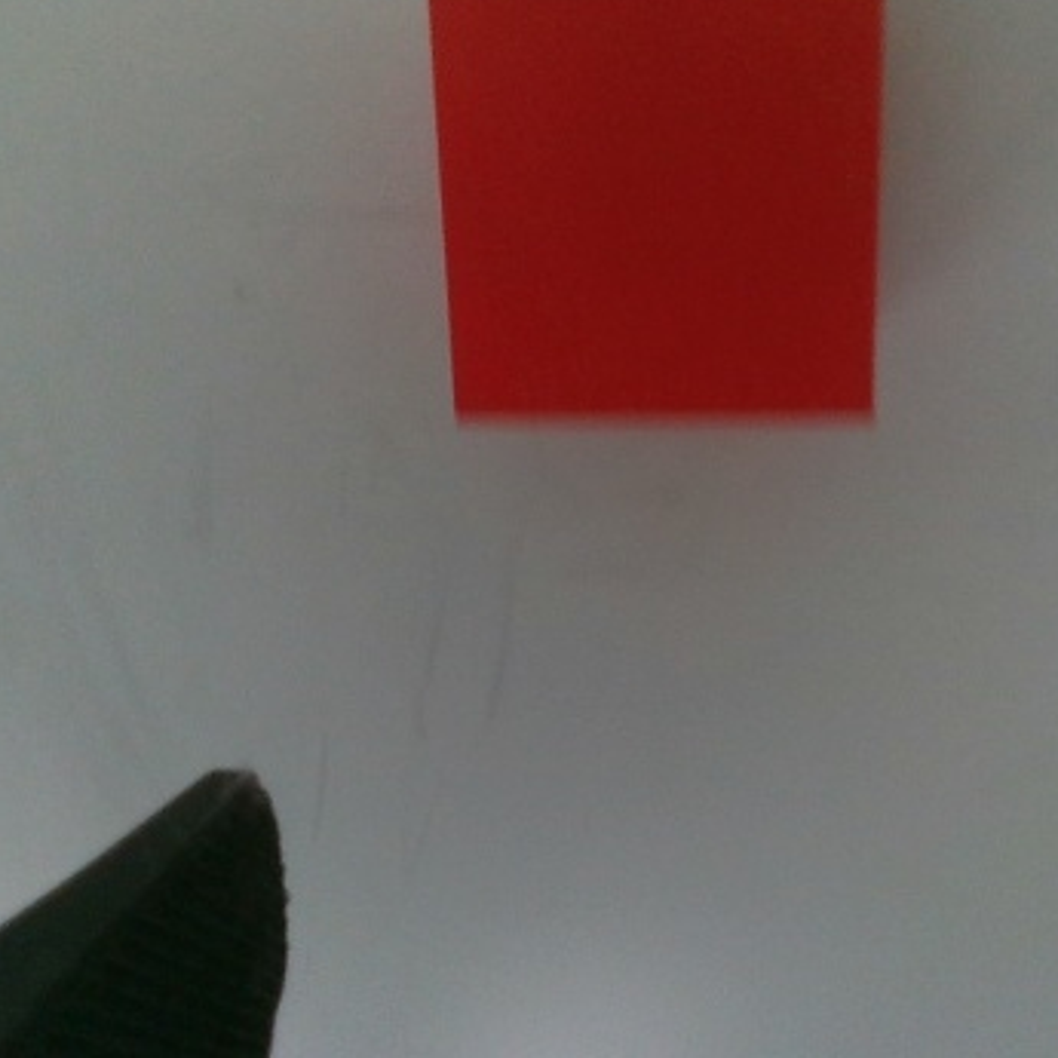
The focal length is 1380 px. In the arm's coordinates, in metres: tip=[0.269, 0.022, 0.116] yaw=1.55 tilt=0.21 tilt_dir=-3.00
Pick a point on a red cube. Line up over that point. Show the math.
Red cube: at (657, 81)
Where the gripper would land: (685, 630)
Gap right in the image ≈ -0.004 m
Gap up in the image ≈ 0.073 m
Image right, in the arm's axes = (cos(yaw), sin(yaw)) = (cos(1.55), sin(1.55)) = (0.021, 1.000)
Image up, in the arm's axes = (-sin(yaw), cos(yaw)) = (-1.000, 0.021)
Move = gap right * image right + gap up * image up = -0.004 * (0.021, 1.000) + 0.073 * (-1.000, 0.021) = (-0.073, -0.002) m
Goal = tip + move = (0.269, 0.022) + (-0.073, -0.002) = (0.196, 0.020) m
Length of the move = sqrt((-0.073)^2 + (-0.002)^2) = 0.073 m
Lined up before moving (within 0.02 m)? 0.073 >= 0.02, so no
